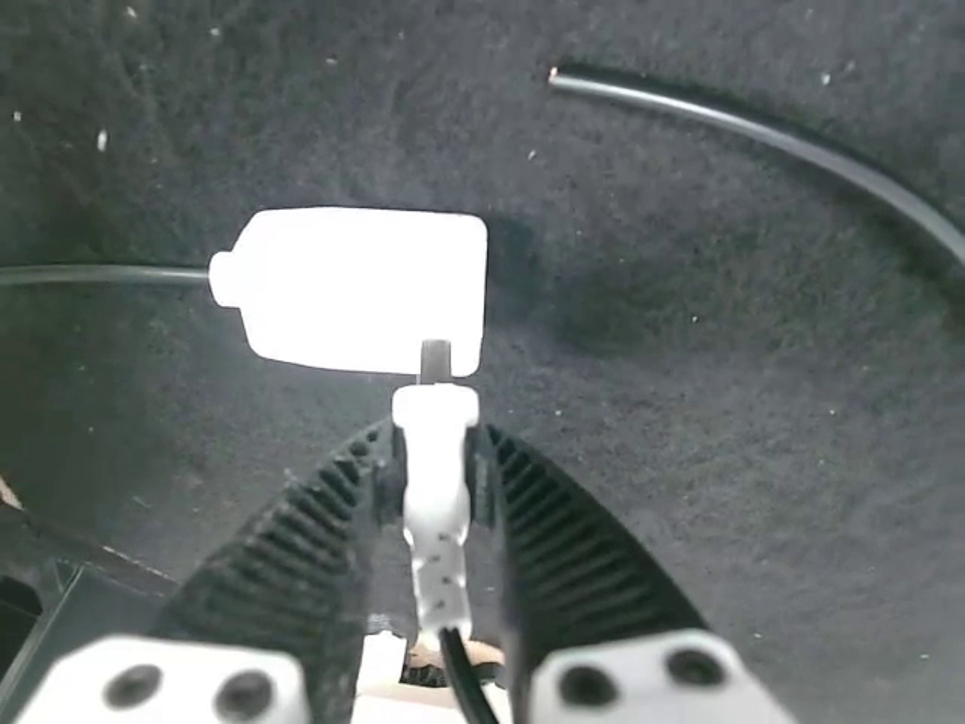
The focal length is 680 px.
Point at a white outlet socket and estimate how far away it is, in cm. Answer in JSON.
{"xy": [362, 285], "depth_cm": 12.8}
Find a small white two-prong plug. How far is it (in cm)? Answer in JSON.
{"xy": [438, 483], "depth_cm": 12.4}
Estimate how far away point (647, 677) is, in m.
0.075
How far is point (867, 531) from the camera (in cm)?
19.4
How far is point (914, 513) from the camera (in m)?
0.188
